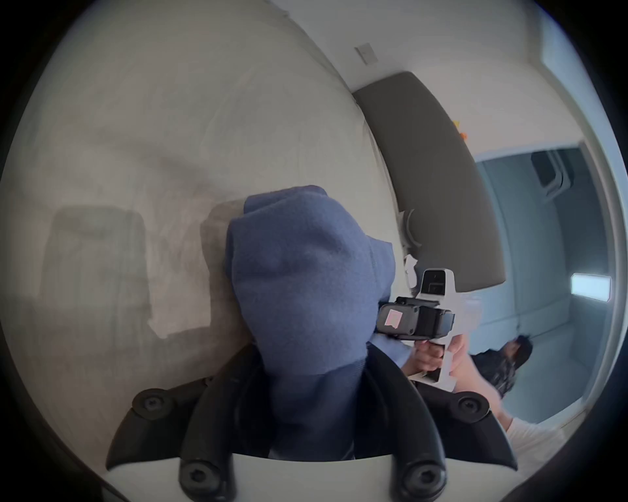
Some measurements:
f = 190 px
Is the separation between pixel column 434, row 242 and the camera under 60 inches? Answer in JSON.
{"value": true}
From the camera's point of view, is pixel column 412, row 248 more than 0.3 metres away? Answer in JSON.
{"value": true}
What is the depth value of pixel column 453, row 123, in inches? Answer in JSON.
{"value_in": 26.6}
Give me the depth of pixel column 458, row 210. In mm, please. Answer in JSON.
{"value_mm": 696}
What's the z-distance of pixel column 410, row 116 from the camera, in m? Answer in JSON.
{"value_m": 0.818}
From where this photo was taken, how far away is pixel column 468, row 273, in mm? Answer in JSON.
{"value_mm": 658}
